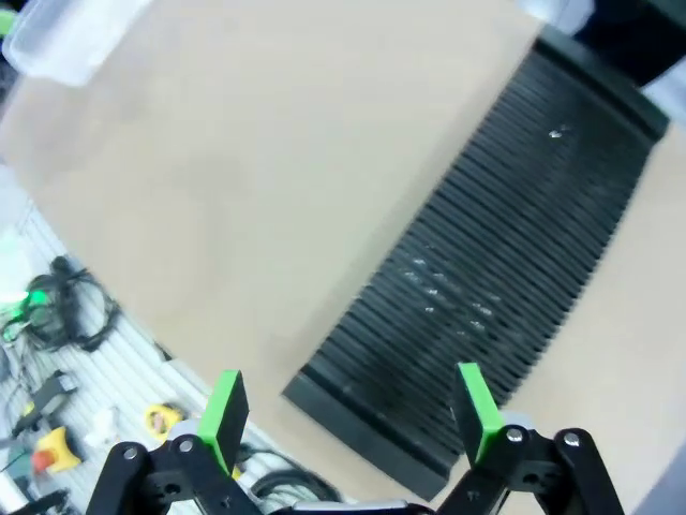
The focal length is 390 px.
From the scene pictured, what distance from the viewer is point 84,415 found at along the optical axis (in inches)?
23.04

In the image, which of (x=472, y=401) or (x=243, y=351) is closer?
(x=472, y=401)

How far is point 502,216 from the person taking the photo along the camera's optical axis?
0.343 m

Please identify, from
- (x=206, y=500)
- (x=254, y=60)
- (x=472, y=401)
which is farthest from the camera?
(x=254, y=60)

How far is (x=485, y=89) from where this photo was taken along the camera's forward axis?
0.372 metres

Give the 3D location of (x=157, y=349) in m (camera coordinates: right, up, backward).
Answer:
(-0.302, -0.133, -0.567)

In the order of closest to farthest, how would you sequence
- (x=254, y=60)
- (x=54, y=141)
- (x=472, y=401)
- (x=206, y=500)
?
(x=206, y=500), (x=472, y=401), (x=254, y=60), (x=54, y=141)

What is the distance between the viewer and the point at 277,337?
39.3 centimetres

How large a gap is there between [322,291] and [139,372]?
39.8cm

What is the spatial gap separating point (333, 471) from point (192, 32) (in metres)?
0.575

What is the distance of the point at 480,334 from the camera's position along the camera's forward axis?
339mm

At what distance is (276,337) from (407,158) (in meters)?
0.228

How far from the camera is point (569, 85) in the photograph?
1.113ft

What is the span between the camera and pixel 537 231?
1.103 feet

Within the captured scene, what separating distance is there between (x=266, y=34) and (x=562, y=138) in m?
0.364

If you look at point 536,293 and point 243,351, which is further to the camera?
point 243,351

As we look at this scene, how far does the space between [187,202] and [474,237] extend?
31.4 cm

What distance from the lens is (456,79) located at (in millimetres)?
377

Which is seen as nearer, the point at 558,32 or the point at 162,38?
the point at 558,32

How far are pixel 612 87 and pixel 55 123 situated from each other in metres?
0.769

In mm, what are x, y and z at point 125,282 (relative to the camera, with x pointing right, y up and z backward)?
(-271, -20, -429)

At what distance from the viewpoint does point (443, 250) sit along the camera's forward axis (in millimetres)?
349

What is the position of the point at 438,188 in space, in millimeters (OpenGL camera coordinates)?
(90, 74, -355)
